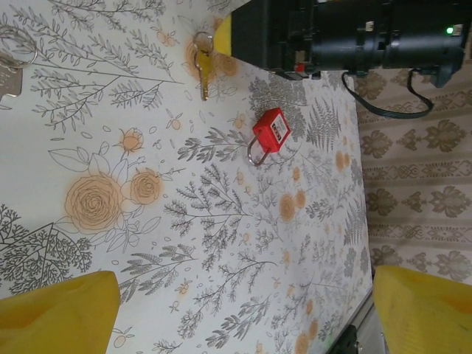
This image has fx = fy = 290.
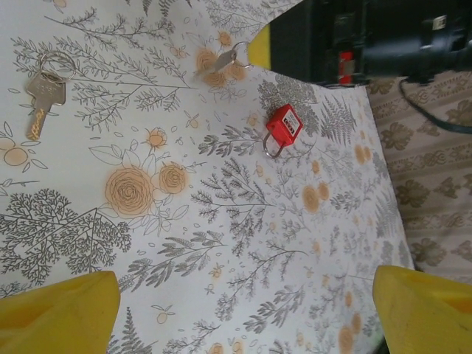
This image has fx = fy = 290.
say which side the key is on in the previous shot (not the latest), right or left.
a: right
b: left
b
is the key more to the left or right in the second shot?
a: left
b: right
a
